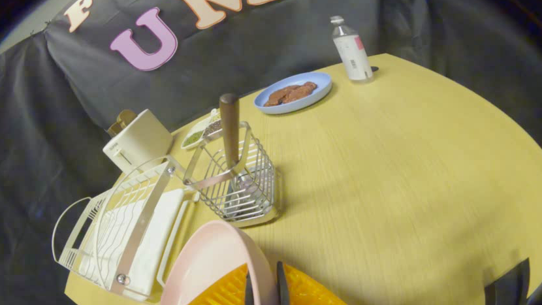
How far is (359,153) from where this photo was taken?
0.26 meters

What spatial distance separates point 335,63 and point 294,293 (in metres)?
0.79

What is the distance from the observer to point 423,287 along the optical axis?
0.10 meters

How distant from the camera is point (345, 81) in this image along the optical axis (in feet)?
1.59

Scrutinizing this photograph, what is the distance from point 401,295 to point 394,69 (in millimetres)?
567

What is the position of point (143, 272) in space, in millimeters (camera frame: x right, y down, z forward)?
(-193, 195, 226)

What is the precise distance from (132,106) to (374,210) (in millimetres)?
1027

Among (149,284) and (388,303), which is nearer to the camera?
(388,303)

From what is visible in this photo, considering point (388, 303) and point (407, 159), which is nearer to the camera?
point (388, 303)

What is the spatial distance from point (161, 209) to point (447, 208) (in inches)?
16.79

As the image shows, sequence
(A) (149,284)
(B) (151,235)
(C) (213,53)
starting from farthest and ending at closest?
(C) (213,53) → (B) (151,235) → (A) (149,284)

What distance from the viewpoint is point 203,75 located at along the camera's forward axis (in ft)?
2.55

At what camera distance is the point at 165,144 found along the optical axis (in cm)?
62.7

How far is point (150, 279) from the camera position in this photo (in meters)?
0.21

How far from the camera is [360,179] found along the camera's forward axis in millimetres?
226

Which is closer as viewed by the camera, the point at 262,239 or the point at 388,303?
the point at 388,303

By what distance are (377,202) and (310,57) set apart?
68.0 cm

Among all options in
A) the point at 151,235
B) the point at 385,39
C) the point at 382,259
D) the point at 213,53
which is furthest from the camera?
the point at 213,53

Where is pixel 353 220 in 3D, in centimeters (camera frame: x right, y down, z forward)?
(8.1, 7.3, 18.7)

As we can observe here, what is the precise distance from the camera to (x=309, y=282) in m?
0.10

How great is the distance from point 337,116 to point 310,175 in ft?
0.52

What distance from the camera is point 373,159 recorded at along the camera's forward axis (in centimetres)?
24.4

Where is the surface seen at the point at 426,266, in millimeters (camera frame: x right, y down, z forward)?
(129, 99, 114)
